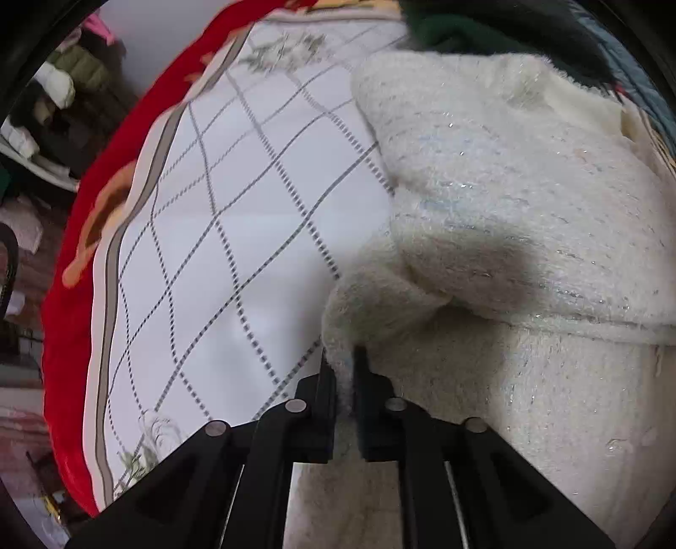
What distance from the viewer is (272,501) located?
0.136ft

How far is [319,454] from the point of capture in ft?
0.220

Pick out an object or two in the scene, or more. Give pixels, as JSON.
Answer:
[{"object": "checked bedspread", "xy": [237, 237]}, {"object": "fluffy white garment", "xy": [507, 203]}]
